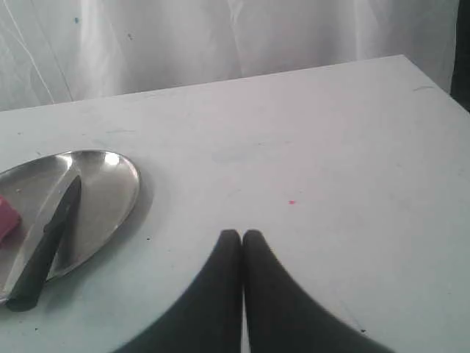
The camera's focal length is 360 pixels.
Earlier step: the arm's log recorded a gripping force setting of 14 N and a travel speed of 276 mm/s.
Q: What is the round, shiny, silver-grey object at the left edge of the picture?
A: It is a metal dish, like a plate or shallow pan.
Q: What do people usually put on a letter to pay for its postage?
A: A stamp
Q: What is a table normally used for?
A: A table is normally used as a flat surface for putting things on, such as for eating or working.
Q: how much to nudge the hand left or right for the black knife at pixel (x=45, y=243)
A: About 7.6 inches to the left, I think.
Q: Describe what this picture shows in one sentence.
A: A pale tabletop is mostly bare apart from a round metal dish at the left holding a long dark object and something pink, with a dark gripper at the bottom of the view.
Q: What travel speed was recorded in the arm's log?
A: The recorded travel speed was 276 mm/s.
